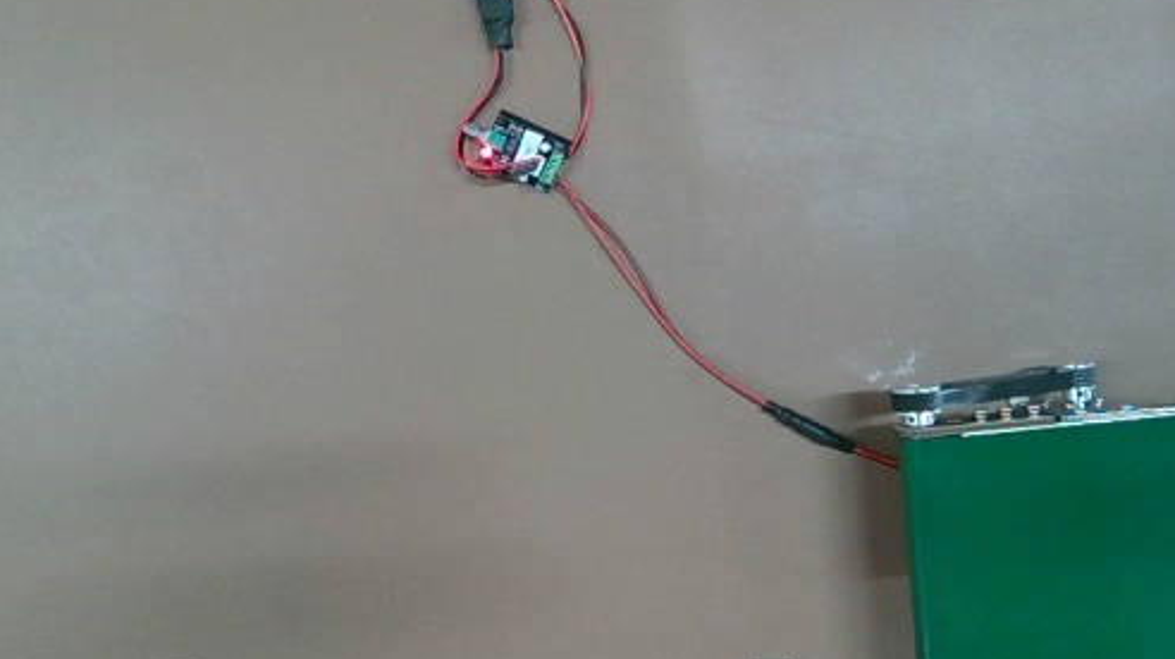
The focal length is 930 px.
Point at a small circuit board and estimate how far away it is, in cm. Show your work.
Location: (524, 146)
Opposite edges: (486, 134), (559, 168)
Span in the image = √((559 - 486)² + (168 - 134)²) = 81 px
Physical span ≈ 5.0 cm
Distance = focal length × physical span / span in the image = 930 × 5.0 / 81 = 57.4 cm
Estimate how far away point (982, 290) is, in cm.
56.2
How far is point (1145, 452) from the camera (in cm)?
49.4
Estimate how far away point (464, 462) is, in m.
0.588
